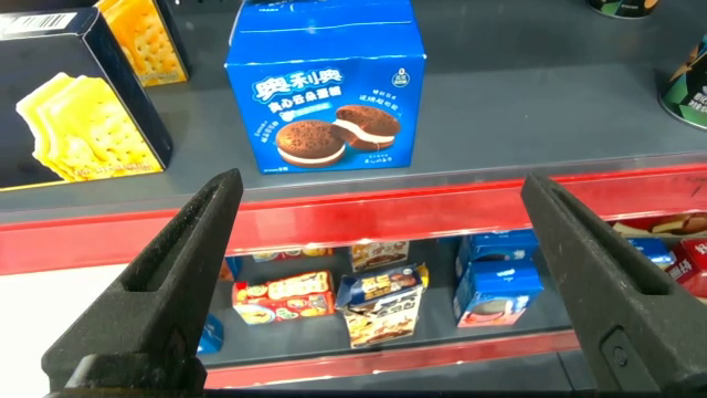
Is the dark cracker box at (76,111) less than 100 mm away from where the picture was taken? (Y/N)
N.
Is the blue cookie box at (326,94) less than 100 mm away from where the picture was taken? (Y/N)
N.
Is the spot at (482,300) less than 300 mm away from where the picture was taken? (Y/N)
N.
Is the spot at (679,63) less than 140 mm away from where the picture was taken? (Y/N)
N.
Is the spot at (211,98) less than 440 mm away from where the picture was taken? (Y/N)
Y.
